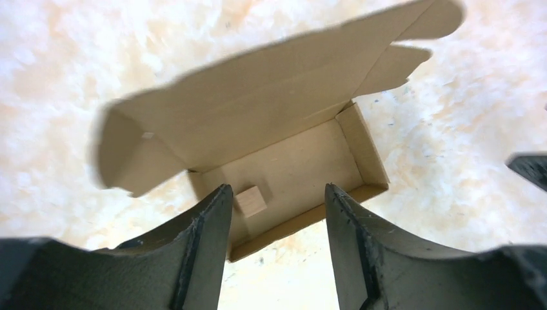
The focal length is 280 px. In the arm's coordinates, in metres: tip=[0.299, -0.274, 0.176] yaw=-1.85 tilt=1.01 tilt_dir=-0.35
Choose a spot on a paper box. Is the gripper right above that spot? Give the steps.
Paper box: at (255, 124)
Going straight down, the gripper lands at: (262, 192)
Offset right in the picture ≈ -0.010 m
Offset up in the picture ≈ 0.054 m
Picture right, in the arm's axes = (cos(yaw), sin(yaw)) = (cos(-1.85), sin(-1.85)) = (-0.276, -0.961)
Picture up, in the arm's axes = (-sin(yaw), cos(yaw)) = (0.961, -0.276)
Move = offset right * picture right + offset up * picture up = -0.010 * (-0.276, -0.961) + 0.054 * (0.961, -0.276) = (0.055, -0.005) m
Target = tip + move = (0.299, -0.274) + (0.055, -0.005) = (0.354, -0.279) m
Length of the move = sqrt(0.055^2 + (-0.005)^2) = 0.055 m
Lined up (within 0.02 m)? 0.055 >= 0.02, so no
